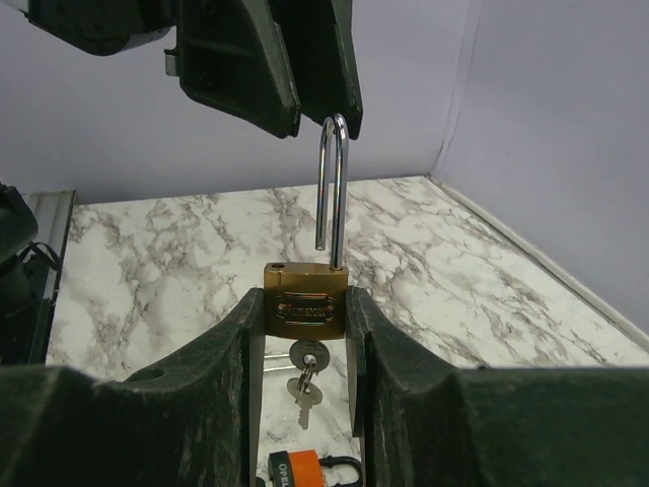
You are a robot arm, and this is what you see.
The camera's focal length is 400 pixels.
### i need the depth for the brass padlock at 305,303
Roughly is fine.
Approximately 5 inches.

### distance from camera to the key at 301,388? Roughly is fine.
Approximately 6 inches.

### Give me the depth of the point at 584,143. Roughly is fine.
Approximately 24 inches.

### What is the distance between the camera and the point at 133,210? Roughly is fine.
Approximately 26 inches.

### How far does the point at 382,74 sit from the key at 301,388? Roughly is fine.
Approximately 29 inches.

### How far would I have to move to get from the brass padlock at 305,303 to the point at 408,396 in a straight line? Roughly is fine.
Approximately 3 inches.

